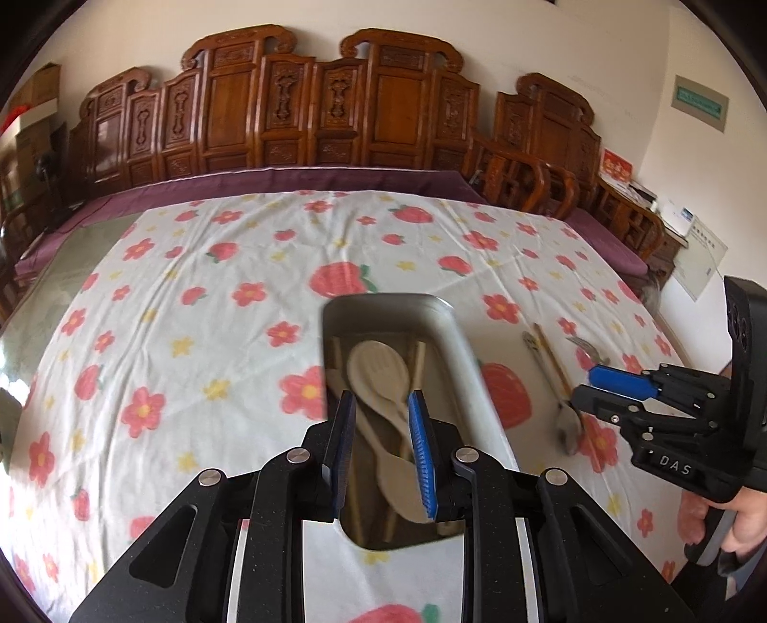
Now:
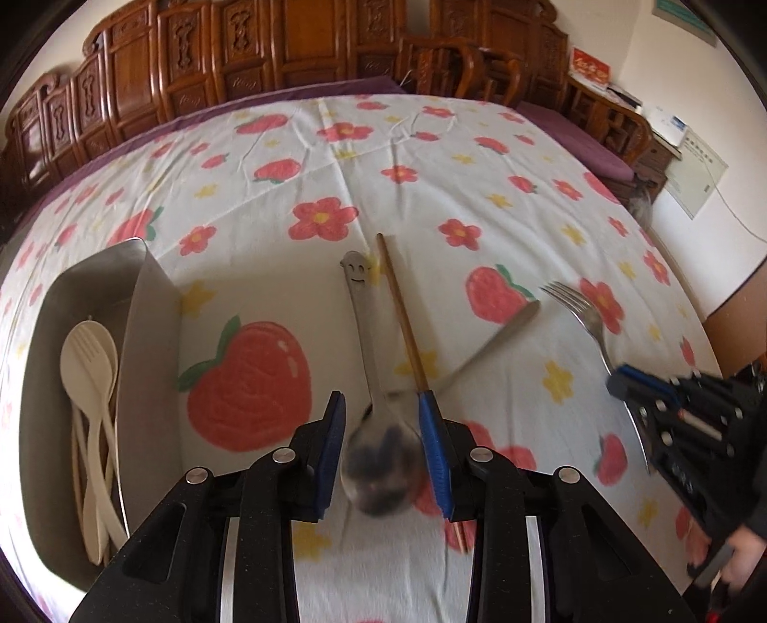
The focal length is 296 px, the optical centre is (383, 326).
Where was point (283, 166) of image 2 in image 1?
[456, 262]
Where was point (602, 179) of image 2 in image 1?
[625, 279]
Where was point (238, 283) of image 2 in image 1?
[471, 339]
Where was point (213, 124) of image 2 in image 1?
[361, 198]
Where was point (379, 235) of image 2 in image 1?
[534, 324]
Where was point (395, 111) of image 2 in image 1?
[501, 226]
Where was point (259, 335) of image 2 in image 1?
[496, 371]
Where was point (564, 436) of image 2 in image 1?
hidden
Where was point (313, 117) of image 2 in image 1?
[450, 220]
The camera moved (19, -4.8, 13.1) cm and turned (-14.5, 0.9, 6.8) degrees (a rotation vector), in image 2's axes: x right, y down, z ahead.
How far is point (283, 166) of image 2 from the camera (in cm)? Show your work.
Match in image 1: (456, 262)
Lens distortion: too large to triangulate
Depth ≈ 26.1 cm
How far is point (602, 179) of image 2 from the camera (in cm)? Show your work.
Match in image 1: (625, 279)
Lens distortion: too large to triangulate
Depth ≈ 67.6 cm
